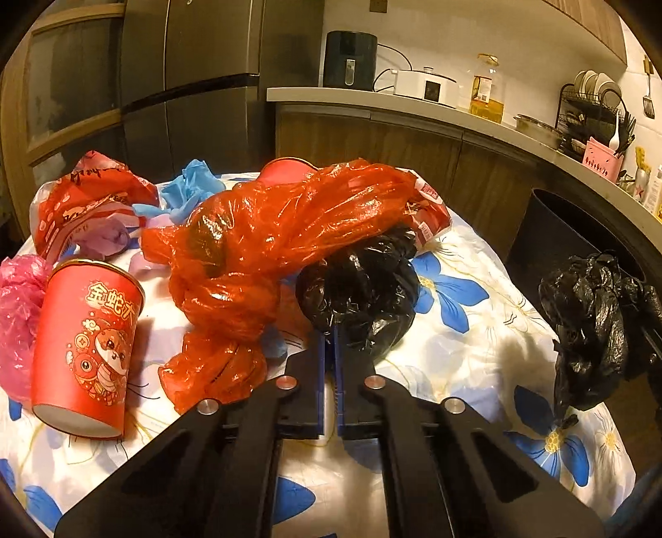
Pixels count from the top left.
Under 13 cm from the camera, the orange bag located at (265, 232)?
(A) No
(B) Yes
Answer:
(B)
Under 5.6 cm from the camera, the spot at (375, 211)?
(A) Yes
(B) No
Answer:
(B)
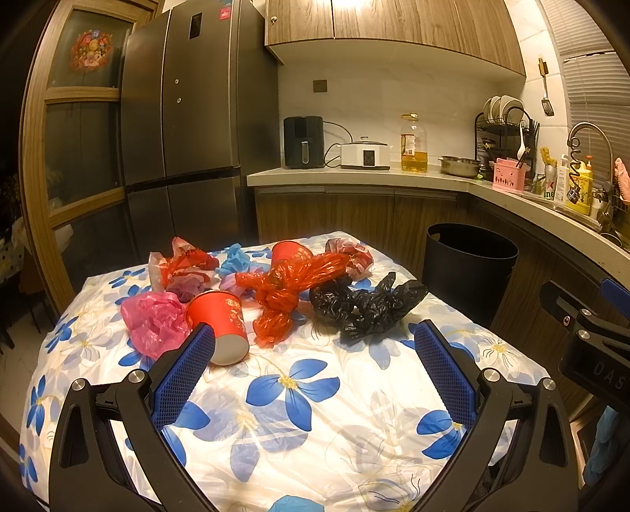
Under 10 cm from the camera, the black bag located at (366, 303)?
(A) No
(B) Yes
Answer:
(A)
Under 10 cm from the camera, the blue-flowered cloth located at (299, 418)?
(A) Yes
(B) No
Answer:
(B)
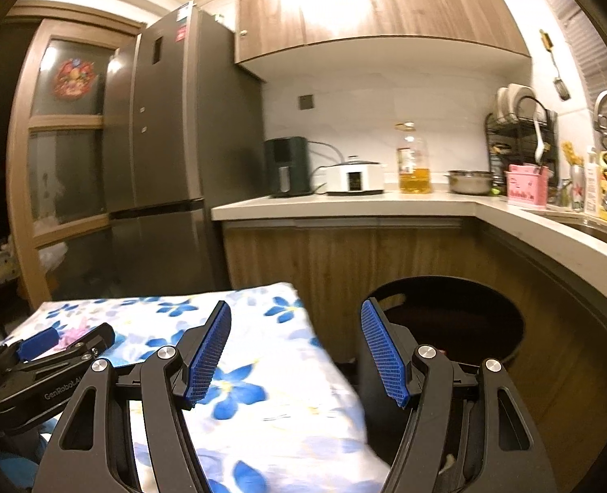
Under 10 cm from the camera, the black bin located at (461, 309)?
(A) Yes
(B) No
Answer:
(B)
Under 100 cm from the camera, the counter located at (340, 204)?
(A) No
(B) Yes
Answer:
(B)
